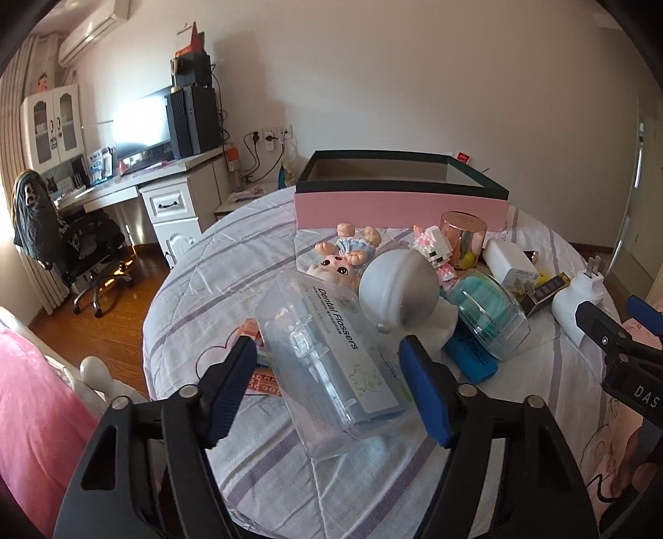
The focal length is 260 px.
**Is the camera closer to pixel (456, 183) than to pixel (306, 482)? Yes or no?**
No.

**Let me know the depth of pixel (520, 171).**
127.1 centimeters.

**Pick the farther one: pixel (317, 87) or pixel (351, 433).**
Pixel (317, 87).

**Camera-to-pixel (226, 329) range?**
17.2 centimeters.

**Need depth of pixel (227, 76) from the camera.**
106.1 centimeters.

